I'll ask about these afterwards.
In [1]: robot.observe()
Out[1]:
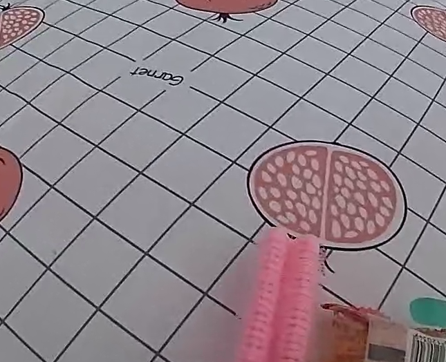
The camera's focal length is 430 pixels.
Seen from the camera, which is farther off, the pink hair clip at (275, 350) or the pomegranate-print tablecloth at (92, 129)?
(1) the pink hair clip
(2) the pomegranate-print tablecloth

2

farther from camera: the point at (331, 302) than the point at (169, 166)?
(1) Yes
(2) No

2

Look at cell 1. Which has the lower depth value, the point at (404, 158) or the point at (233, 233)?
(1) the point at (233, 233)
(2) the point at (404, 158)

1

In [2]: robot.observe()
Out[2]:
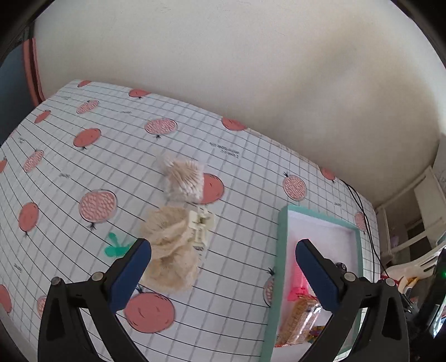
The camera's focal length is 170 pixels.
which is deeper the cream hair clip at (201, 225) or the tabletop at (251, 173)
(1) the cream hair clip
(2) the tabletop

2

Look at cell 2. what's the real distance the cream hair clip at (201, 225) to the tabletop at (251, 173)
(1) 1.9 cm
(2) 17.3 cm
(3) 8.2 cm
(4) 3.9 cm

2

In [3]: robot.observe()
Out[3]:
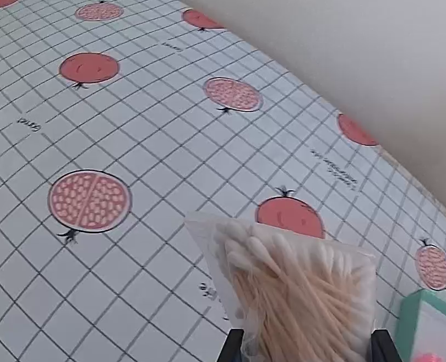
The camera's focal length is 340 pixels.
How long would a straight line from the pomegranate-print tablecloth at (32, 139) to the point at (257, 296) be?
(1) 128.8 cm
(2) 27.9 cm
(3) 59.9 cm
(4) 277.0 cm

2

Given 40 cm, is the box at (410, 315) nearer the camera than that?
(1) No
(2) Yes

2

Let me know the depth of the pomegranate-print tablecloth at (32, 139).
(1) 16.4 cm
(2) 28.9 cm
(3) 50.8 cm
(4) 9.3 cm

2

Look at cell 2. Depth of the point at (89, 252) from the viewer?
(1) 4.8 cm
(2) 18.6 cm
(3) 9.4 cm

2

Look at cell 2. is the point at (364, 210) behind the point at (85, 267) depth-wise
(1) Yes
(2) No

1

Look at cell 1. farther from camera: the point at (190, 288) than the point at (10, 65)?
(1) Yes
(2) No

2

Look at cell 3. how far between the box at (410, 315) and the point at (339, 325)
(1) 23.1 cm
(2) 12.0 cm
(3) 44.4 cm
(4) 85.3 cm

1

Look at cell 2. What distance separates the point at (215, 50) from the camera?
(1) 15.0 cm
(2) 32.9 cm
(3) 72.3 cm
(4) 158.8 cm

2

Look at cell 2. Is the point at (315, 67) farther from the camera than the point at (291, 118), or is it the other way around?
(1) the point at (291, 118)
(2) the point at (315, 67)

1

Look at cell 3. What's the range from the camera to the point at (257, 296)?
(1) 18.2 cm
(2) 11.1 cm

2

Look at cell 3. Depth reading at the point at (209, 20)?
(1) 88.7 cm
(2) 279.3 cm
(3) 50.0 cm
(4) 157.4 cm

3

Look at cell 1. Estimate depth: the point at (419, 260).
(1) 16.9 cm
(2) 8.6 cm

1

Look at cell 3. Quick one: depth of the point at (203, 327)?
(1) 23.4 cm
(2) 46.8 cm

1

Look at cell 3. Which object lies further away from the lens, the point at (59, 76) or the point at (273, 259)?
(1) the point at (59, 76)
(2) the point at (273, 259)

1

